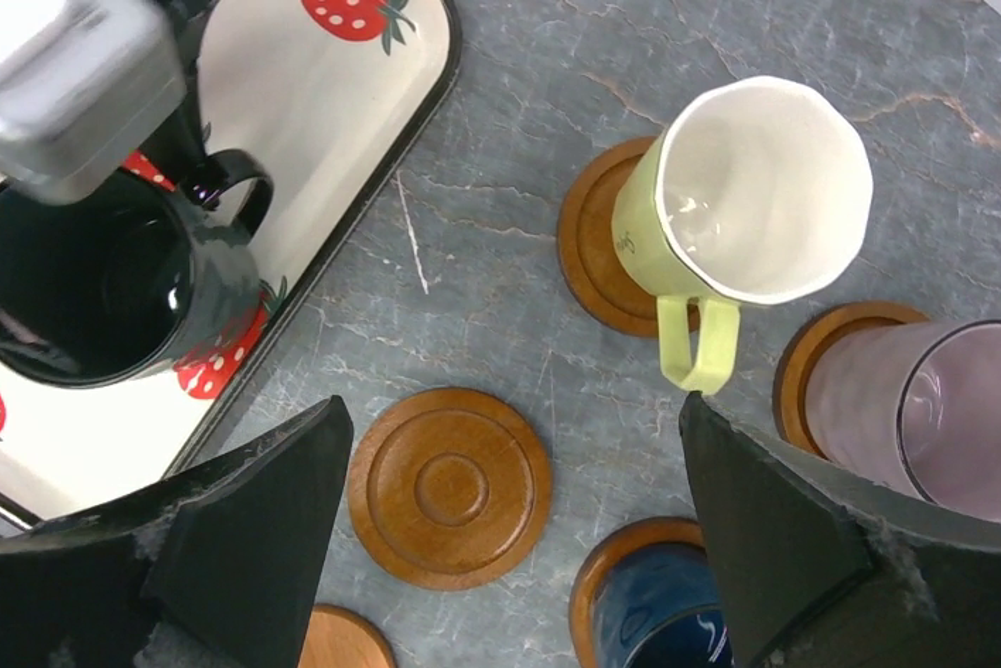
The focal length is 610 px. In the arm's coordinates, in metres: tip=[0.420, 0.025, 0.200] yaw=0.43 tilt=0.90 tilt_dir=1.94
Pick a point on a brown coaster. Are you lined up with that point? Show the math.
Brown coaster: pixel (451, 484)
Where the gripper would land if it went straight down: (489, 373)
Offset right in the image ≈ -0.021 m
Offset up in the image ≈ -0.060 m
Image right, in the arm's axes = (cos(yaw), sin(yaw)) = (cos(0.43), sin(0.43)) = (0.909, 0.417)
Image up, in the arm's axes = (-sin(yaw), cos(yaw)) = (-0.417, 0.909)
Move = offset right · image right + offset up · image up = -0.021 · (0.909, 0.417) + (-0.060) · (-0.417, 0.909) = (0.006, -0.063) m
New position = tip + move = (0.420, 0.025) + (0.006, -0.063) = (0.426, -0.038) m
Length of the move = √(0.006² + (-0.063)²) = 0.063 m
Lined up (within 0.02 m)? 0.063 ≥ 0.02, so no
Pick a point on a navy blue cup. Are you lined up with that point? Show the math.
Navy blue cup: pixel (655, 600)
Where the gripper would land if it went straight down: (489, 373)
Offset right in the image ≈ 0.072 m
Offset up in the image ≈ -0.098 m
Image right, in the arm's axes = (cos(yaw), sin(yaw)) = (cos(0.43), sin(0.43)) = (0.909, 0.417)
Image up, in the arm's axes = (-sin(yaw), cos(yaw)) = (-0.417, 0.909)
Move = offset right · image right + offset up · image up = 0.072 · (0.909, 0.417) + (-0.098) · (-0.417, 0.909) = (0.106, -0.059) m
New position = tip + move = (0.420, 0.025) + (0.106, -0.059) = (0.526, -0.034) m
Length of the move = √(0.106² + (-0.059)²) = 0.121 m
Lined up (within 0.02 m)? 0.121 ≥ 0.02, so no
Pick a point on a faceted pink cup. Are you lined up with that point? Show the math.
Faceted pink cup: pixel (946, 402)
Where the gripper would land if it went straight down: (489, 373)
Offset right in the image ≈ 0.249 m
Offset up in the image ≈ -0.014 m
Image right, in the arm's axes = (cos(yaw), sin(yaw)) = (cos(0.43), sin(0.43)) = (0.909, 0.417)
Image up, in the arm's axes = (-sin(yaw), cos(yaw)) = (-0.417, 0.909)
Move = offset right · image right + offset up · image up = 0.249 · (0.909, 0.417) + (-0.014) · (-0.417, 0.909) = (0.232, 0.091) m
New position = tip + move = (0.420, 0.025) + (0.232, 0.091) = (0.652, 0.116) m
Length of the move = √(0.232² + 0.091²) = 0.249 m
Lined up (within 0.02 m)? 0.249 ≥ 0.02, so no
